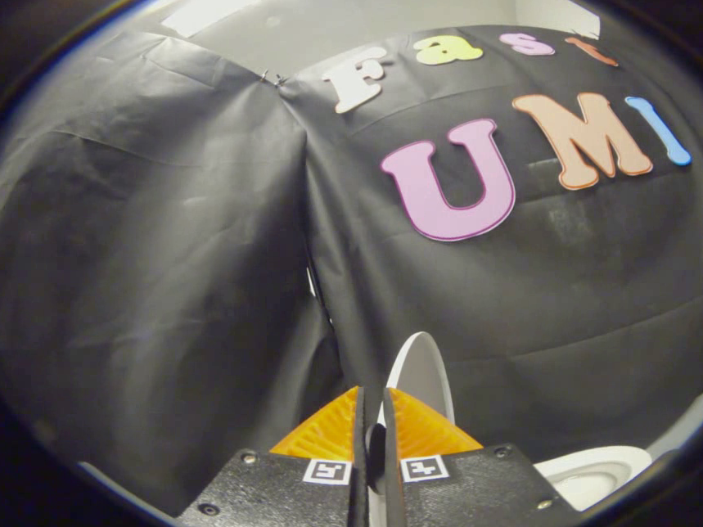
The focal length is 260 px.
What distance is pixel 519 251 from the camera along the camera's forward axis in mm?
449

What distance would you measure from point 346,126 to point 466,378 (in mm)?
888

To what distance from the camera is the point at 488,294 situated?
1.541ft

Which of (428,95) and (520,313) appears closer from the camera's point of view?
(520,313)

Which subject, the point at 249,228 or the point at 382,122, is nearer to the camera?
the point at 249,228

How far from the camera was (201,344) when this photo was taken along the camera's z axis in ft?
1.128

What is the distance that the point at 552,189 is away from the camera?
0.414m

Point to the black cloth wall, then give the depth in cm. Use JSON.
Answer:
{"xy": [158, 255], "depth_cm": 37.0}

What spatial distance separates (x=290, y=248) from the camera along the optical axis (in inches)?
22.69

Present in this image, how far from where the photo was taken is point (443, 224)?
1.817ft

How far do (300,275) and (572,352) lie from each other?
23.62 inches

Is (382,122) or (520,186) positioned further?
(382,122)

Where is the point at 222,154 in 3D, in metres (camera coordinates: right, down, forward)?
(-0.339, -0.319, 0.562)

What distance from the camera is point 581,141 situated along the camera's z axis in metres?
0.362

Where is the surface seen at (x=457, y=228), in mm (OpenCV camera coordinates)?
(227, -88, 535)

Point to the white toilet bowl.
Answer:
(597,473)

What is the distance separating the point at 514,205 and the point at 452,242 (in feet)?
0.551

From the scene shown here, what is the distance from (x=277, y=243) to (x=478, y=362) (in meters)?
0.504

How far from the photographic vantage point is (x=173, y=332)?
1.060 ft
